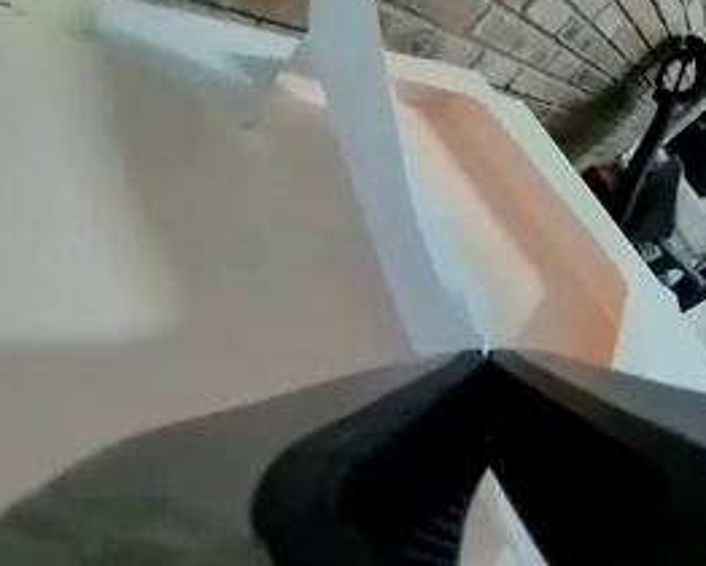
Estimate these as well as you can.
1. Compute the depth of the spot at (x=607, y=262) in camera coordinates.
[A] 18.4 cm [B] 85.1 cm [C] 30.7 cm [D] 51.1 cm
C
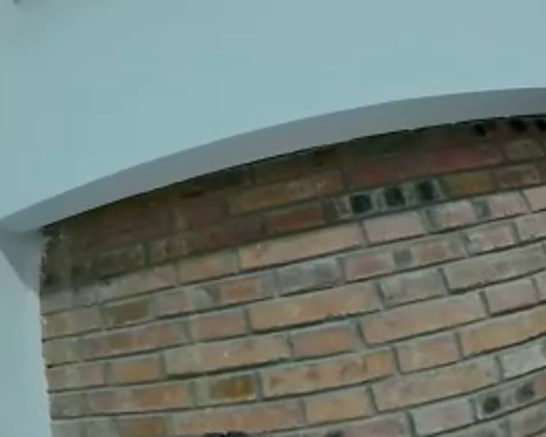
2. Compute the depth of the spot at (x=469, y=124) in camera coordinates.
[A] 66.5 cm [B] 40.8 cm [C] 108.3 cm [D] 176.5 cm
A
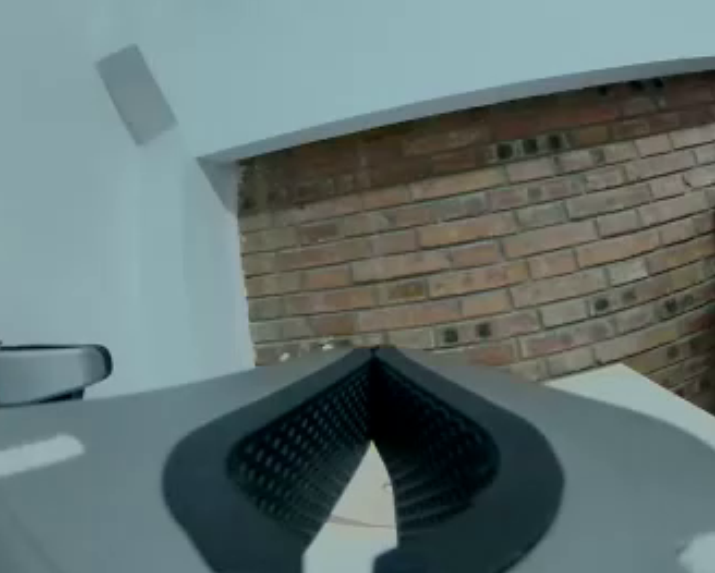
3. Compute the depth of the spot at (x=415, y=262) in camera coordinates.
[A] 140.3 cm [B] 24.3 cm [C] 43.6 cm [D] 78.2 cm
D
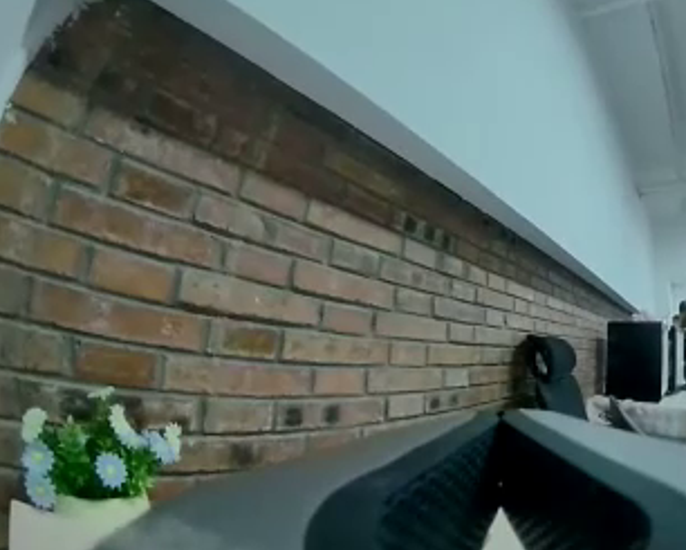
4. Compute the depth of the spot at (x=597, y=93) in camera coordinates.
[A] 529.8 cm [B] 286.1 cm [C] 154.5 cm [D] 83.4 cm
C
